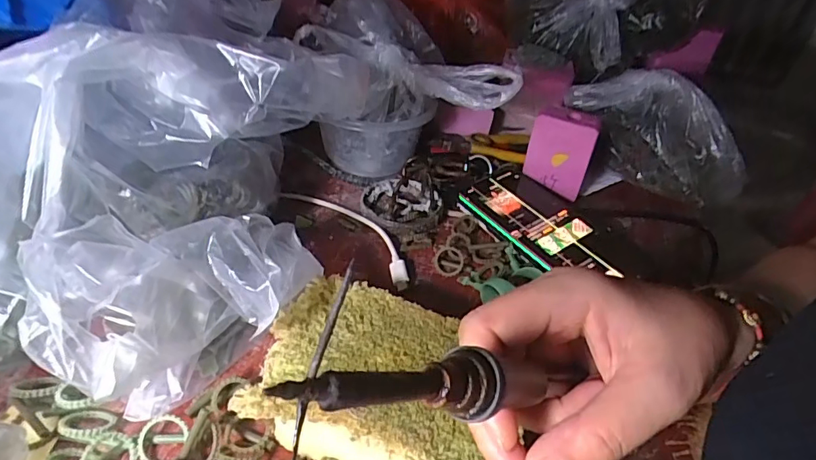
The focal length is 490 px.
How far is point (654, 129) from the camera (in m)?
0.446
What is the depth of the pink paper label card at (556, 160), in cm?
43.9
